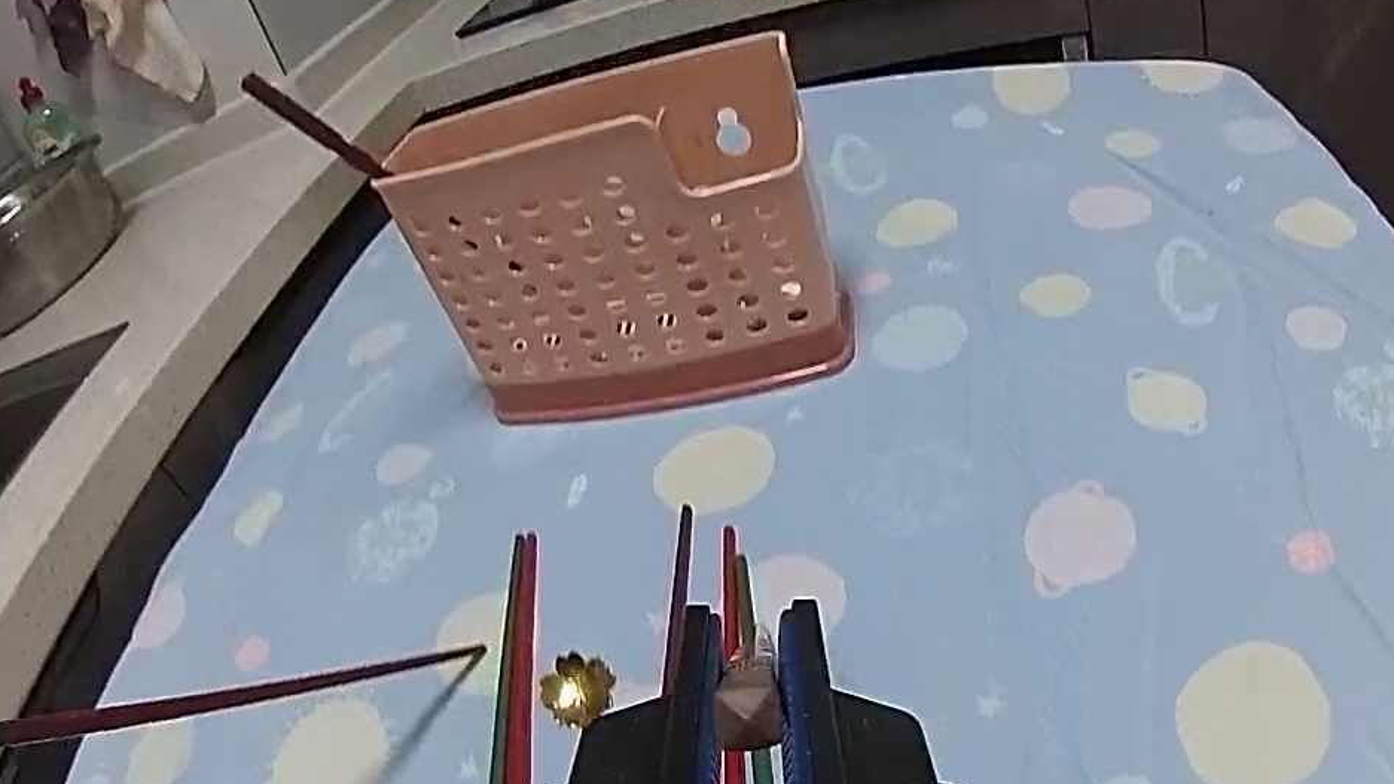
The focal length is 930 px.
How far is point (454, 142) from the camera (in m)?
0.416
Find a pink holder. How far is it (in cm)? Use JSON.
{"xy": [618, 238], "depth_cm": 38.0}
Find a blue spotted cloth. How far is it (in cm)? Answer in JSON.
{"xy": [1173, 493], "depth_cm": 32.0}
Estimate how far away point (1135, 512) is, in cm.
31.8
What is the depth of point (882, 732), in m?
0.090
